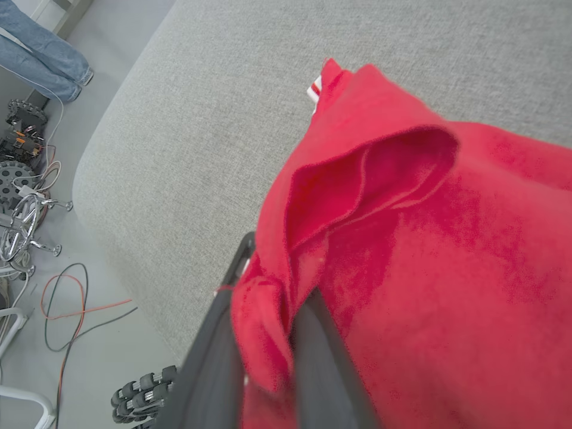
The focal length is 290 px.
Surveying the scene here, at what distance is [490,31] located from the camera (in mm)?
147

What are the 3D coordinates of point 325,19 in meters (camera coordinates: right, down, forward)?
(0.028, -0.140, 0.211)

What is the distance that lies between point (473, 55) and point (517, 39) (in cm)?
1.8

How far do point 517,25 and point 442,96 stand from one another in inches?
1.78

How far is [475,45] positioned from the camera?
0.487 feet

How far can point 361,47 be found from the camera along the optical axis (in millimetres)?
187

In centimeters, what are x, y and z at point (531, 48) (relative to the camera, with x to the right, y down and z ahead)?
(10.9, -7.4, 13.5)

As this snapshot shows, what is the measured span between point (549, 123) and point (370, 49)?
0.103 metres

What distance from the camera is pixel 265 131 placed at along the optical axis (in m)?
0.212

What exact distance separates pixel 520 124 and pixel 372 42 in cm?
9.8

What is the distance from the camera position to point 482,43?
0.481 ft

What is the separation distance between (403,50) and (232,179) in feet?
0.433

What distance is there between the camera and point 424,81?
0.512 ft

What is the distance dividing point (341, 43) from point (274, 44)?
2.44 inches

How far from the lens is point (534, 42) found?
0.135 metres

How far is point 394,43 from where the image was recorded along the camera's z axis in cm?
17.4

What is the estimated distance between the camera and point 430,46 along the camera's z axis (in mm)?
161

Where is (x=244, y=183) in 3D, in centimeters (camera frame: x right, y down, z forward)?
(-2.9, -2.2, 20.6)
